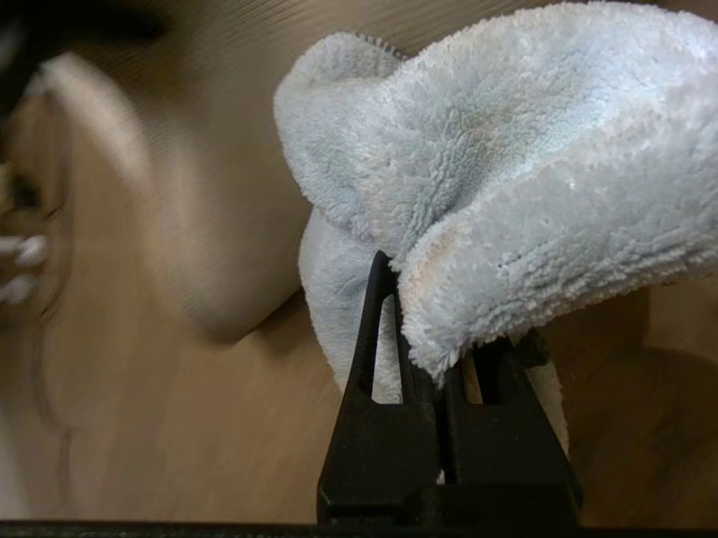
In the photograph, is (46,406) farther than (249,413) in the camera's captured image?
Yes

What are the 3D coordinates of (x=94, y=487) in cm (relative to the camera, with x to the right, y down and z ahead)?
(-45.3, 37.7, 84.4)

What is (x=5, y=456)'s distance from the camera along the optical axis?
4.442ft

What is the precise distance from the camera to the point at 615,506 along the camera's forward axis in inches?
10.11

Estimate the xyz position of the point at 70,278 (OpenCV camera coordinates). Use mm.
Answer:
(-517, 17, 890)

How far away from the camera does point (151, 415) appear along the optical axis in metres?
0.67

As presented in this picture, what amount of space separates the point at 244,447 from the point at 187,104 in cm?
35.4

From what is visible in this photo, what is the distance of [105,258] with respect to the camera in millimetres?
762

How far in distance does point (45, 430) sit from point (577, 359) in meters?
1.15

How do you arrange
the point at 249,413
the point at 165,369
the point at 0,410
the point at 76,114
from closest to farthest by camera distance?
1. the point at 249,413
2. the point at 165,369
3. the point at 76,114
4. the point at 0,410

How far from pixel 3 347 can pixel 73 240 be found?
0.66 metres

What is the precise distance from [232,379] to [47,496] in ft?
2.80

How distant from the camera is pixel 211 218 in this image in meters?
0.32

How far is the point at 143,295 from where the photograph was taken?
0.67 meters

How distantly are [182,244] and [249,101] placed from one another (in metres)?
0.11

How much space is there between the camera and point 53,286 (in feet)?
3.16

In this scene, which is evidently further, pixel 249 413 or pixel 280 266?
pixel 249 413

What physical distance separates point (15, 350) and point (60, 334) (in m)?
0.38

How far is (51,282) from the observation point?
0.97 metres

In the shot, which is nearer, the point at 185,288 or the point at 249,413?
the point at 185,288

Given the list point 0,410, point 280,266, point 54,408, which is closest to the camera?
point 280,266

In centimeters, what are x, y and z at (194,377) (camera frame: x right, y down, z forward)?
(-19.2, 12.8, 57.5)

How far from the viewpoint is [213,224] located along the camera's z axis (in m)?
0.32
